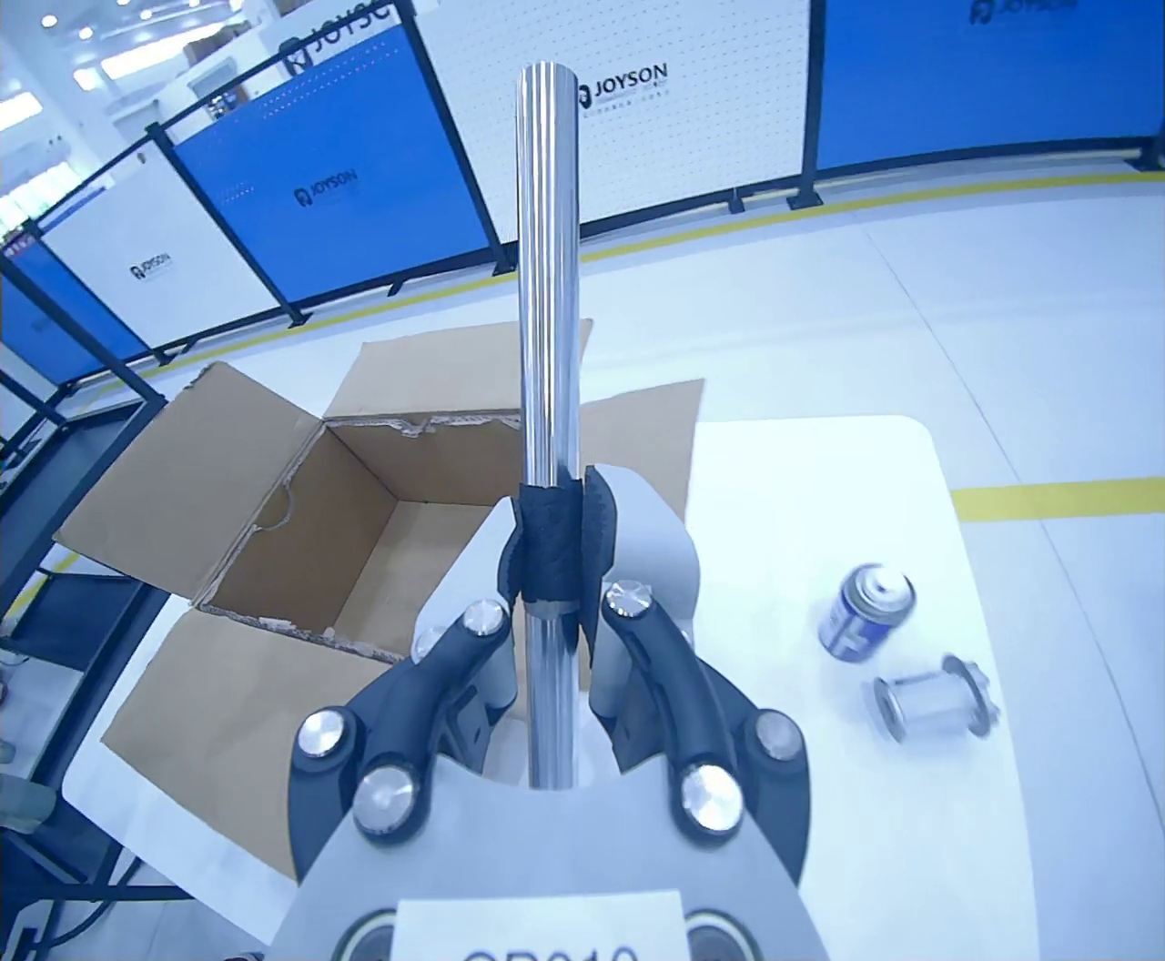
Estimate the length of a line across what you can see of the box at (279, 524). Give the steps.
Actual span ≈ 45.3 cm
Endpoints: (135, 769), (388, 340)
Apparent span = √((388 - 135)² + (769 - 340)²) = 498 px
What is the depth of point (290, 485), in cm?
45.8
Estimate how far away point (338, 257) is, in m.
2.430
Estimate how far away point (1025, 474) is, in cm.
96.4
